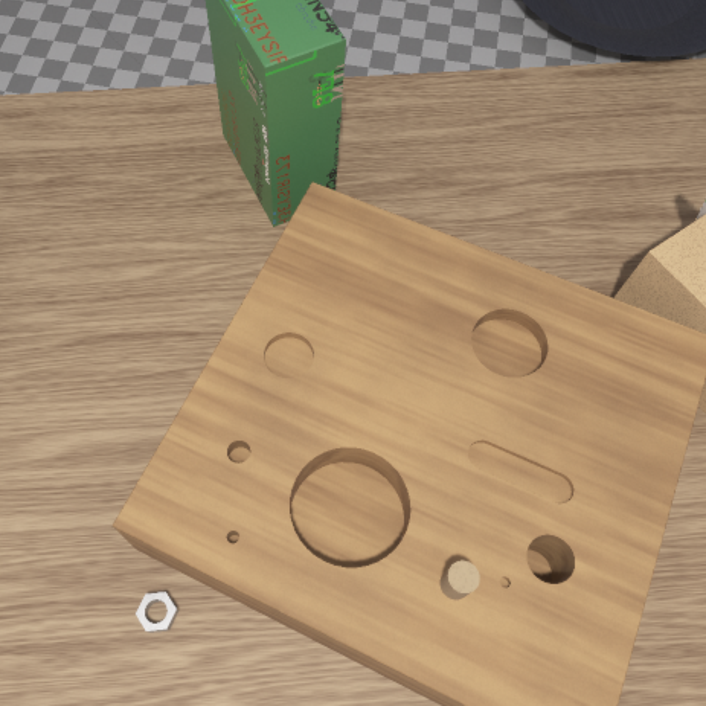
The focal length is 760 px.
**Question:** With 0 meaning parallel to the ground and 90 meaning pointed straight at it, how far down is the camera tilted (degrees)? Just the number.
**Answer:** 65

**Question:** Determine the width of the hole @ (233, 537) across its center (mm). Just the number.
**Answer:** 5

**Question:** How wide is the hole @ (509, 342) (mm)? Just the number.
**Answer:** 36

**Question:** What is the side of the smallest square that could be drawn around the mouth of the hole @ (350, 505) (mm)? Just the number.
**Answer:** 51

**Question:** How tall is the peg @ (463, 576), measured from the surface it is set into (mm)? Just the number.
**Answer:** 19

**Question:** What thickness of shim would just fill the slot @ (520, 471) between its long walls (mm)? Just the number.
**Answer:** 14

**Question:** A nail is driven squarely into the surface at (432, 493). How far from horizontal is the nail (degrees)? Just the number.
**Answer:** 90

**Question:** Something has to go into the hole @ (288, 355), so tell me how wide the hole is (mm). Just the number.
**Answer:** 23

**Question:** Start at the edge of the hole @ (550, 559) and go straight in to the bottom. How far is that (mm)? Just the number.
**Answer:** 33

